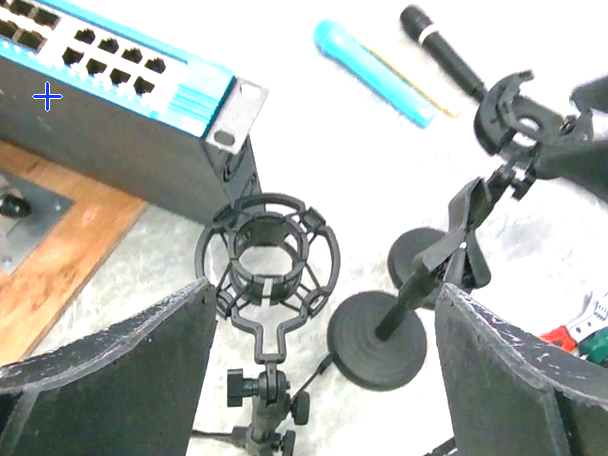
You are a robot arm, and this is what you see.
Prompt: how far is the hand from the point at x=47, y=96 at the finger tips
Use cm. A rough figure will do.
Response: 25

